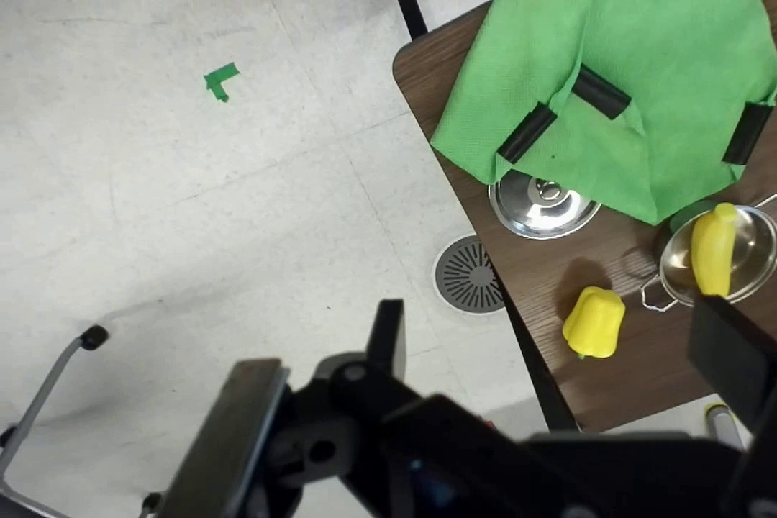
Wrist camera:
**Question:** Please work out how wide the shiny round metal lid is. Tell me briefly.
**Answer:** 5.3 centimeters

**Question:** Can you measure the shiny round metal lid @ (532,219) to the pot @ (755,247)? Answer in a sentence.
**Answer:** It comes to 20.2 centimeters.

**Question:** Could you tell me how long the shiny round metal lid is in the real world? Tell me briefly.
**Answer:** About 9.0 centimeters, I think.

**Question:** How far from the camera would you say the shiny round metal lid is? Answer in a sentence.
**Answer:** The depth is 45.8 centimeters.

